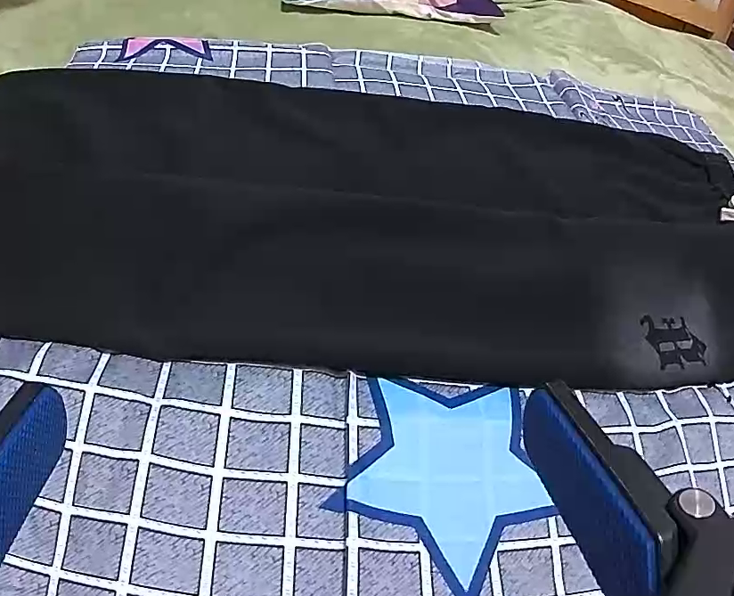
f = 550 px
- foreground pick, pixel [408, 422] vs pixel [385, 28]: pixel [408, 422]
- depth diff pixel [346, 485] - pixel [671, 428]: -0.07 m
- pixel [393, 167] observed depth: 0.52 m
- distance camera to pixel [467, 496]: 0.32 m
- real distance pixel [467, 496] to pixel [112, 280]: 0.28 m
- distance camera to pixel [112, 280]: 0.36 m
